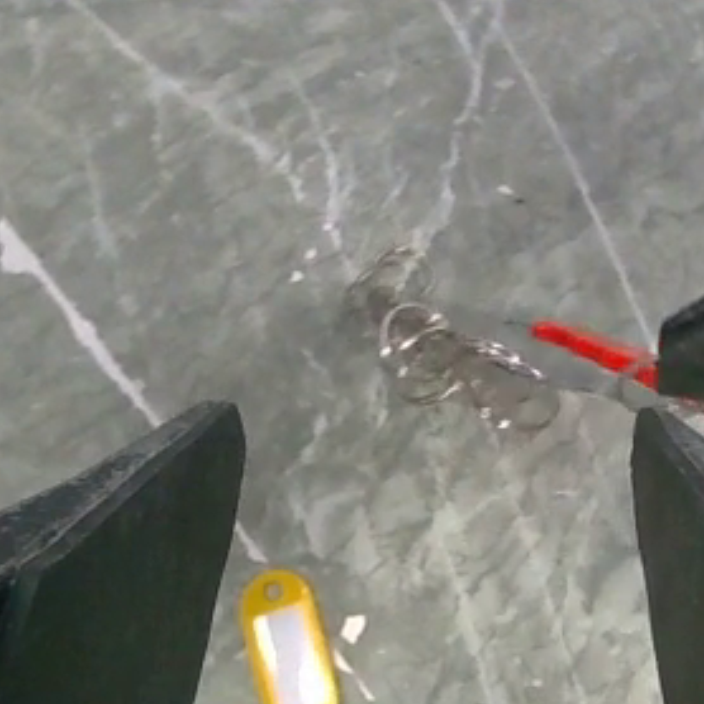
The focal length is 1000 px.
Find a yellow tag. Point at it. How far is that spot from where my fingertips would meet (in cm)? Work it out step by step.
Where the fingertips would meet: at (482, 438), depth ~ 14.9 cm
Yellow tag: at (292, 672), depth ~ 28.6 cm
Ahead = object depth - fingertip depth = 28.6 - 14.9 = 13.7 cm
Right of the fingertips ~ -5.4 cm
Down from the fingertips ~ 8.5 cm
Straight-line distance = sqrt(ahead**2 + right**2 + down**2) = sqrt(13.7**2 + (-5.4)**2 + 8.5**2) = 17.0 cm
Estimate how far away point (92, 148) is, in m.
0.35
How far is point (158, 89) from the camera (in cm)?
36.9
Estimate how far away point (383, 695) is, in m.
0.29
